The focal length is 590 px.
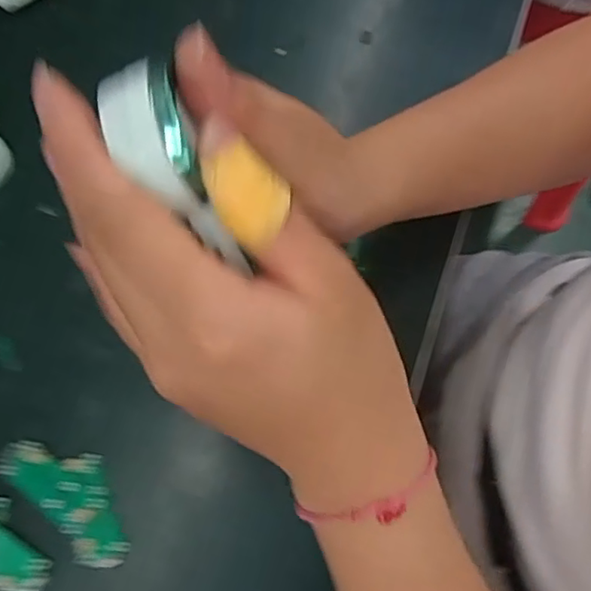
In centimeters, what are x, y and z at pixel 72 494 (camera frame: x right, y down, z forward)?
(-10.6, 9.5, 28.3)

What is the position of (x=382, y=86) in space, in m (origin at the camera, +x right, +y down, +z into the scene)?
(0.055, -0.133, 0.373)

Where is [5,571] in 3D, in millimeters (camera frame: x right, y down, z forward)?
(-131, 125, 269)

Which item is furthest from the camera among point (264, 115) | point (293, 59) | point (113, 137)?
point (293, 59)

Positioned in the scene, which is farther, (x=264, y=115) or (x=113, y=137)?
(x=264, y=115)

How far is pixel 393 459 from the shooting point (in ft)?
0.60

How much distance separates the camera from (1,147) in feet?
1.10

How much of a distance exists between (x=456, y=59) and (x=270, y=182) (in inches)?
11.43

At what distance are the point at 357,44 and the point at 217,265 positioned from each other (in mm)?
280

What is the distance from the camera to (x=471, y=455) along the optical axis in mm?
391

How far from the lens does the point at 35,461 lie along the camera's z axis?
0.29 metres

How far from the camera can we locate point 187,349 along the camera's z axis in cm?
15.0

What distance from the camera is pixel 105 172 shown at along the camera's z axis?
0.481 feet

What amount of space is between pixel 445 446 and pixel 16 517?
26.1 centimetres

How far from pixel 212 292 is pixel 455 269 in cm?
38.4

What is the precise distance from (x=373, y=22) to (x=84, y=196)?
0.30m

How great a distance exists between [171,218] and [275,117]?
0.05m

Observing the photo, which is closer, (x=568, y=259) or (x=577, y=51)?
(x=577, y=51)

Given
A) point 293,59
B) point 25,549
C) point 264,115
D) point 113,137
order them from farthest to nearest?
point 293,59 > point 25,549 > point 264,115 > point 113,137

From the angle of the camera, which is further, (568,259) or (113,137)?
(568,259)

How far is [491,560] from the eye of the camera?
14.60 inches

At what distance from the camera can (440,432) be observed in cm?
40.3

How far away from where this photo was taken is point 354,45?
1.236 feet
